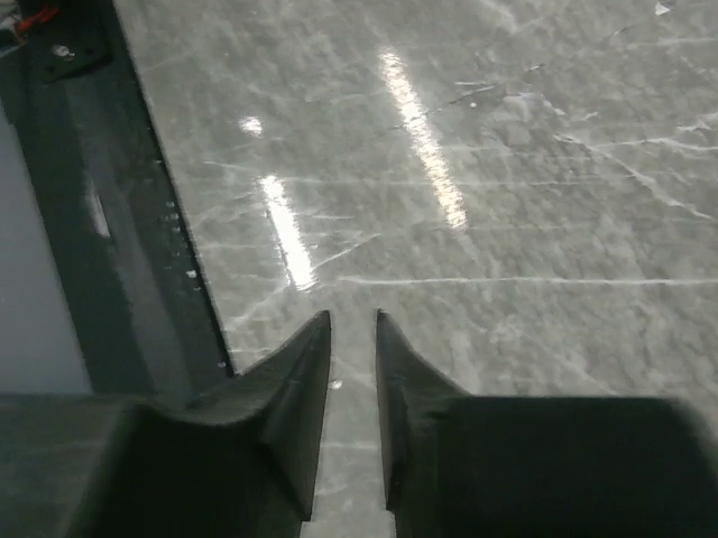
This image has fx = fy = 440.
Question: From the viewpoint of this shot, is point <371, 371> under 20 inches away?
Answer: yes

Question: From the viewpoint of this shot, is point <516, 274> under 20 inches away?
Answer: yes

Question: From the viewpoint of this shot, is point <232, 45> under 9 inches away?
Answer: no

